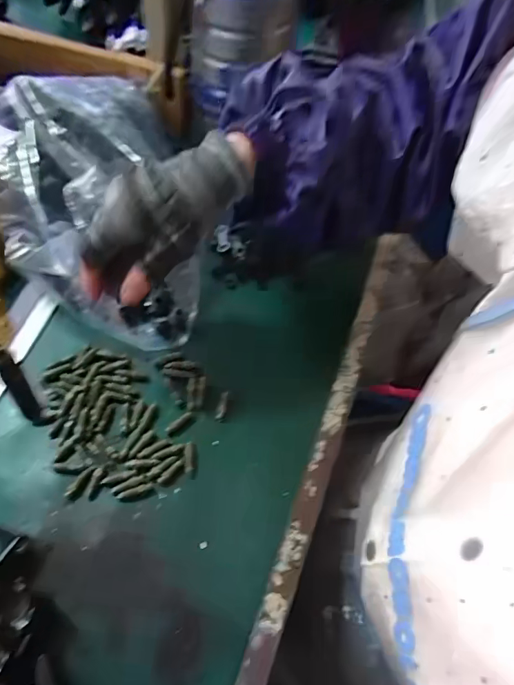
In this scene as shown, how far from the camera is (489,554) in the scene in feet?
0.696

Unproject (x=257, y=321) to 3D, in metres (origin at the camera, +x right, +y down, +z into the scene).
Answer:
(-0.005, -0.010, 0.454)

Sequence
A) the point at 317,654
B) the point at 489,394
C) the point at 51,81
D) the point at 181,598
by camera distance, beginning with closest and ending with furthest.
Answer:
the point at 489,394
the point at 181,598
the point at 317,654
the point at 51,81

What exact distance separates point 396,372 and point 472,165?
0.497 metres

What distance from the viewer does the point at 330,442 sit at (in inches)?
15.04

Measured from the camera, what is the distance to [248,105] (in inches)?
13.88

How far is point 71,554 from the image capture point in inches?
11.83

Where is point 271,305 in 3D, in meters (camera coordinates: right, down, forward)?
(0.009, -0.024, 0.471)

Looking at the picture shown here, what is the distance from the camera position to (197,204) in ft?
1.028

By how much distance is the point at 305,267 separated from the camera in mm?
489

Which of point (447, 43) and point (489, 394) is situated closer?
point (489, 394)

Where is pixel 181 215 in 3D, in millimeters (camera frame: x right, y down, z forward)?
(-51, -71, 308)

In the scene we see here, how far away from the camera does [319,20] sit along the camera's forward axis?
2.329 ft

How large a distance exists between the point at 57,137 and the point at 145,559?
382mm

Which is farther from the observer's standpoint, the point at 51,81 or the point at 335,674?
the point at 51,81

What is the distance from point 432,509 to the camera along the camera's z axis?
0.249 meters

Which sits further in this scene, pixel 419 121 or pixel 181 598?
pixel 419 121

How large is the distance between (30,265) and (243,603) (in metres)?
0.325

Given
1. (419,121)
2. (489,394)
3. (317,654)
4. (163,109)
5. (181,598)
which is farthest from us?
(163,109)

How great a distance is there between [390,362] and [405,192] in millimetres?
425

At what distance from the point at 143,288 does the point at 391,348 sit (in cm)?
51.3

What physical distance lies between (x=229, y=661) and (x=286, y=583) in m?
0.070

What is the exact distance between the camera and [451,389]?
0.287 meters
